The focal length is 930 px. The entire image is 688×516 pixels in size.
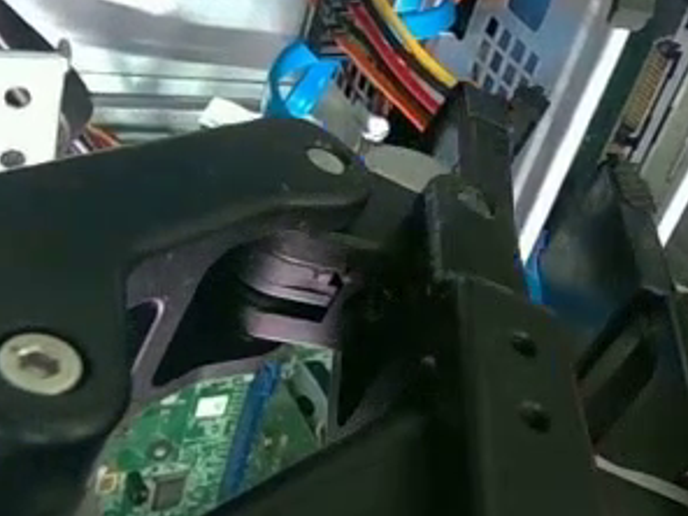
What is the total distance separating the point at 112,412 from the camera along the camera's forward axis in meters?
0.070

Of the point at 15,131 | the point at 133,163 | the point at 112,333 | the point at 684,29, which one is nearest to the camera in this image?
the point at 112,333

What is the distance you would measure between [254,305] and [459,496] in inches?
1.73

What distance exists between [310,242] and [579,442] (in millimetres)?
42

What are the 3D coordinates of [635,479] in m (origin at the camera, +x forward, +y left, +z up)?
(0.088, -0.029, -0.022)

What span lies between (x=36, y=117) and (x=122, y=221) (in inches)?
2.21

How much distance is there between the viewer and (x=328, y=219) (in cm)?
10.9

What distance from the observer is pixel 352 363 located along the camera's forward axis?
0.376 ft

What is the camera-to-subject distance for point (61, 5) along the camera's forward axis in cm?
29.8

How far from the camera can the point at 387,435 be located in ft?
0.272

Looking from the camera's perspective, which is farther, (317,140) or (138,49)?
(138,49)

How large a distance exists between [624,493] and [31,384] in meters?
0.053

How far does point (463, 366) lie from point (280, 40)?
26.8cm

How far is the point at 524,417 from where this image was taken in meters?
0.082

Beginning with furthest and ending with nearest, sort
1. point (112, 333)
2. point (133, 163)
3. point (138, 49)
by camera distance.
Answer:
point (138, 49), point (133, 163), point (112, 333)

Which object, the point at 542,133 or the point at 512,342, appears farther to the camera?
the point at 542,133

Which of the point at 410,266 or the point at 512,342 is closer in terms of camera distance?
the point at 512,342

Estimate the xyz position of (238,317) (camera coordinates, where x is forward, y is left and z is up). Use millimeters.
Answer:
(109, 12, -7)

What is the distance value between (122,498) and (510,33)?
0.296 meters

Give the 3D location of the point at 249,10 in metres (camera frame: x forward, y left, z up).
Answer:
(0.324, 0.032, 0.086)

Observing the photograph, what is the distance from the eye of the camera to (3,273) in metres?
0.077

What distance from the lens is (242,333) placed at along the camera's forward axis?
11.1cm

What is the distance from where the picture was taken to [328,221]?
0.357 feet
